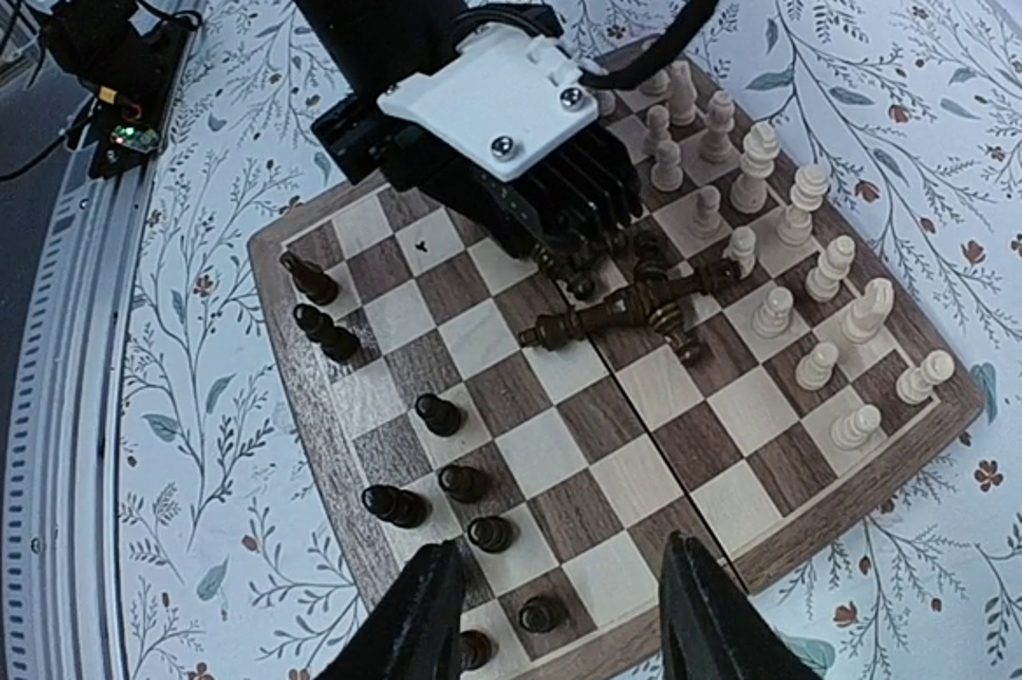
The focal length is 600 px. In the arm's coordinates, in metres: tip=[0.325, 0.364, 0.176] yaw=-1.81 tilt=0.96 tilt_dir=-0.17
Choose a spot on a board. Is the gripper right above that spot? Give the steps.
Board: at (611, 448)
Spot straight below the gripper: (596, 568)
Offset right in the image ≈ 0.008 m
Offset up in the image ≈ 0.050 m
Image right, in the arm's axes = (cos(yaw), sin(yaw)) = (cos(-1.81), sin(-1.81)) = (-0.237, -0.972)
Image up, in the arm's axes = (-sin(yaw), cos(yaw)) = (0.972, -0.237)
Move = offset right × image right + offset up × image up = 0.008 × (-0.237, -0.972) + 0.050 × (0.972, -0.237) = (0.047, -0.020) m
New position = tip + move = (0.325, 0.364) + (0.047, -0.020) = (0.372, 0.344) m
Length of the move = √(0.047² + (-0.020)²) = 0.051 m
Lined up (within 0.02 m)? 0.051 ≥ 0.02, so no
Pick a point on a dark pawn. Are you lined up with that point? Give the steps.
Dark pawn: at (312, 282)
Spot straight below the gripper: (596, 568)
Offset right in the image ≈ -0.131 m
Offset up in the image ≈ 0.131 m
Image right, in the arm's axes = (cos(yaw), sin(yaw)) = (cos(-1.81), sin(-1.81)) = (-0.237, -0.972)
Image up, in the arm's axes = (-sin(yaw), cos(yaw)) = (0.972, -0.237)
Move = offset right × image right + offset up × image up = -0.131 × (-0.237, -0.972) + 0.131 × (0.972, -0.237) = (0.158, 0.096) m
New position = tip + move = (0.325, 0.364) + (0.158, 0.096) = (0.483, 0.460) m
Length of the move = √(0.158² + 0.096²) = 0.185 m
Lined up (within 0.02 m)? 0.185 ≥ 0.02, so no
